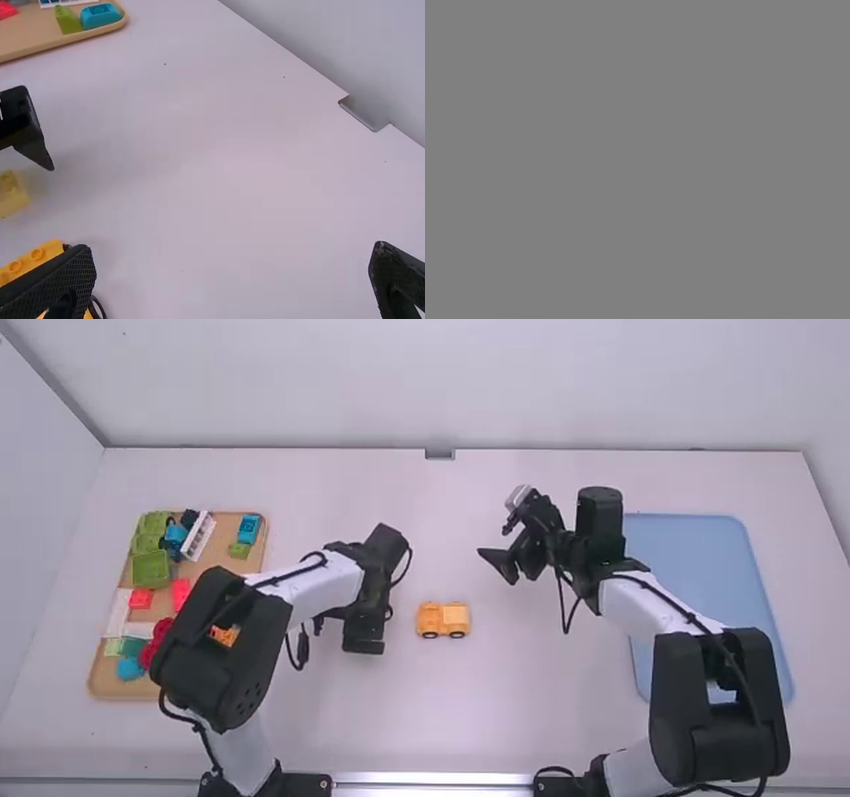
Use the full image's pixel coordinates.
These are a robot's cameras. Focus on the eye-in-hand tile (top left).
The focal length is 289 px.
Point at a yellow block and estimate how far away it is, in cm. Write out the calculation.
Pixel: (8, 195)
Endpoints: (11, 170), (11, 214)
Size in the image = 214 - 170 = 44 px
Real size ≈ 4.2 cm
Depth = focal length · real size / size in the image = 289 · 4.2 / 44 = 27.6 cm
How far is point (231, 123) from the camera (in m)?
0.35
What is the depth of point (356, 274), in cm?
25.1
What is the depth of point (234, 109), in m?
0.37
